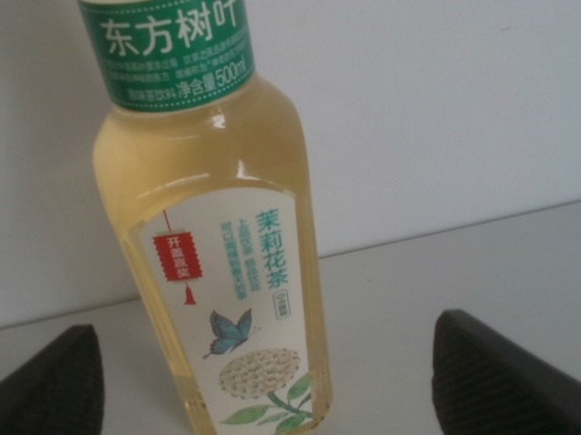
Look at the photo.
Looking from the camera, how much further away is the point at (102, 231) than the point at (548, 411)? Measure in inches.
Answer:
Roughly 7.4 in.
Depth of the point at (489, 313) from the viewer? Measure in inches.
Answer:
Roughly 10.9 in.
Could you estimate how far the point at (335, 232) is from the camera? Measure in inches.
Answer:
Roughly 11.6 in.
